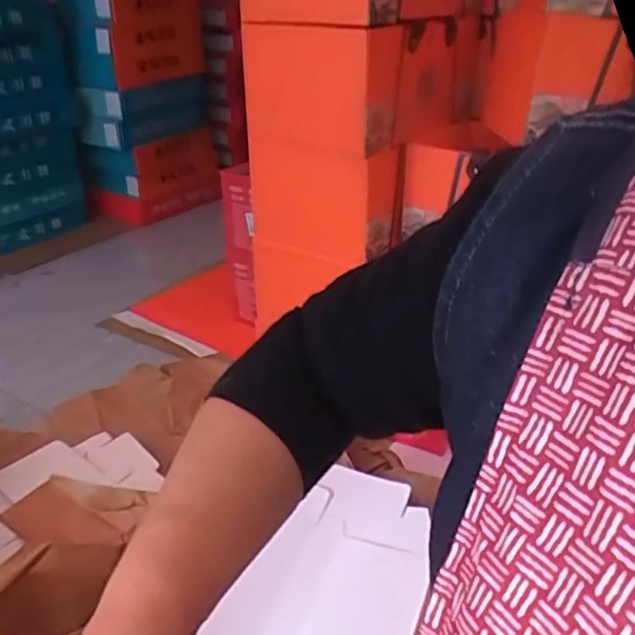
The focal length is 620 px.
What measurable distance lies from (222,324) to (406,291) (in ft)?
4.646

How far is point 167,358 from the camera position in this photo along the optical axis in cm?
148.9

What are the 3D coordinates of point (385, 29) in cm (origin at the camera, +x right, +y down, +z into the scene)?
(9.7, -41.3, 88.8)

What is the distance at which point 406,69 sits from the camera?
3.063 ft

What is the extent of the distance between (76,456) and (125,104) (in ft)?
4.413

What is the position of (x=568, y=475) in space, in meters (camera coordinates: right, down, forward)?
(0.076, 0.048, 0.187)

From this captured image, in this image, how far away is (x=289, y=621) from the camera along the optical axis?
2.447 feet

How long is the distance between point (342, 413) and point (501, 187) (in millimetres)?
164

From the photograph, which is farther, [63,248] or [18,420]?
[63,248]

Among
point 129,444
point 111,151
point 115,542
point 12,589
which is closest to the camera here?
point 12,589

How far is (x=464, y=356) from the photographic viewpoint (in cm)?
24.3

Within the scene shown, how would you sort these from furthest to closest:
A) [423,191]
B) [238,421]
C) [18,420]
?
1. [18,420]
2. [423,191]
3. [238,421]

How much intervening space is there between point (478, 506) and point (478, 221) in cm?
10.8

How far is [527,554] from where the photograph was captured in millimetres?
189

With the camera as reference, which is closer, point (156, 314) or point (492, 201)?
point (492, 201)

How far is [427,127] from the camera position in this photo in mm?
1042

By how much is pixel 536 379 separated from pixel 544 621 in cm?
7.2

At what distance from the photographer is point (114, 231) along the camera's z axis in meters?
2.088

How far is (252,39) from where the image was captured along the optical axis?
0.920 metres

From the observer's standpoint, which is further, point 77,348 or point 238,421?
point 77,348

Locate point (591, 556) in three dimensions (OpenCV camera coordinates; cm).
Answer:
(7.7, 6.7, 17.4)

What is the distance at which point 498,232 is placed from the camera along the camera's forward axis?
0.769ft

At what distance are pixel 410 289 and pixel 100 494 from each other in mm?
720
